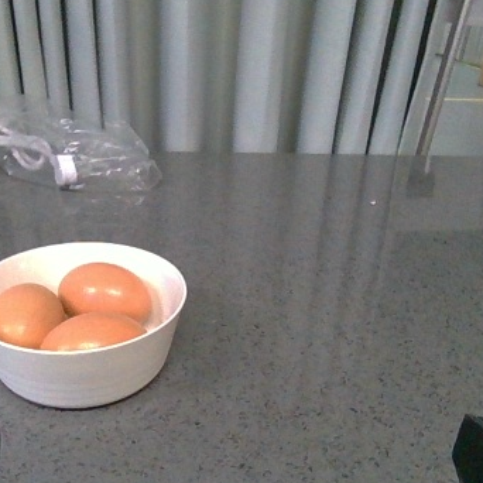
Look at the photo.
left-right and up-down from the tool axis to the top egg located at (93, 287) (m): 0.054 left, 0.085 down
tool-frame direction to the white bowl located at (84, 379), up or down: down
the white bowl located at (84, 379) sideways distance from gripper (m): 0.051 left
